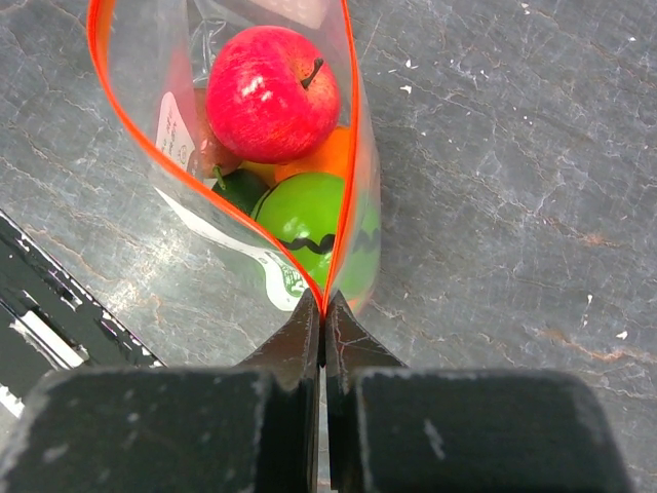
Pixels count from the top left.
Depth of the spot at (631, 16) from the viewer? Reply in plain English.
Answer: The camera is 38.9 cm from the spot at (631, 16).
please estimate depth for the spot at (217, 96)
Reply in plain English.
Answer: 22.1 cm or so.
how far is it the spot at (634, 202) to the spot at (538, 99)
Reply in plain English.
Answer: About 13.7 cm, straight-line.
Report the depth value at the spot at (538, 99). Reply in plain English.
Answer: It's roughly 38.6 cm from the lens.
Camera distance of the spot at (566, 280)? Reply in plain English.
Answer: The depth is 38.2 cm.
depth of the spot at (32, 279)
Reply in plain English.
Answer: The spot at (32, 279) sits about 37.4 cm away.
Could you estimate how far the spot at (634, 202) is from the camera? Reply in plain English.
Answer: Estimated at 38.5 cm.
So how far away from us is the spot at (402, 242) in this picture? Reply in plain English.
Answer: Roughly 38.0 cm.
